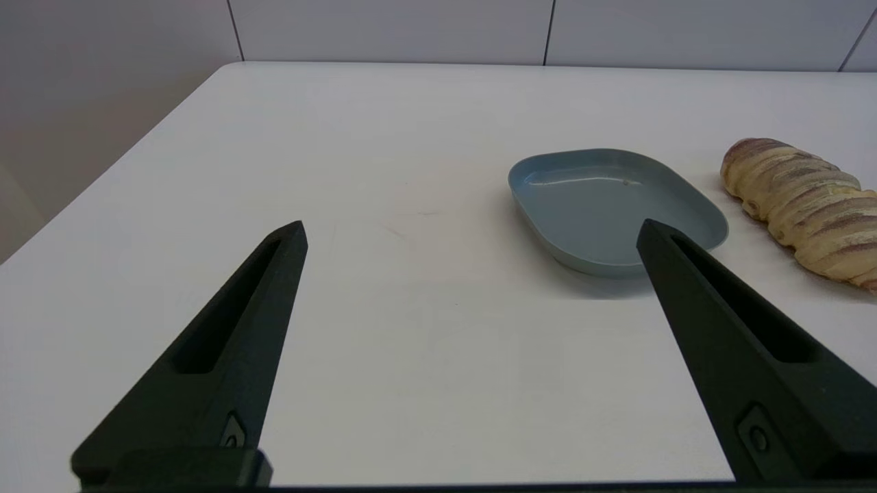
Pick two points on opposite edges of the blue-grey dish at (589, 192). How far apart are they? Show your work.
Real span ≈ 12.6 cm
Opposite edges: (528, 219), (713, 204)
Span in pixels = √((713 − 528)² + (219 − 204)²) = 186 px
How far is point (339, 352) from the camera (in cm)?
23.7
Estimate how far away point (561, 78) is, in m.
0.56
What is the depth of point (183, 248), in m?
0.30
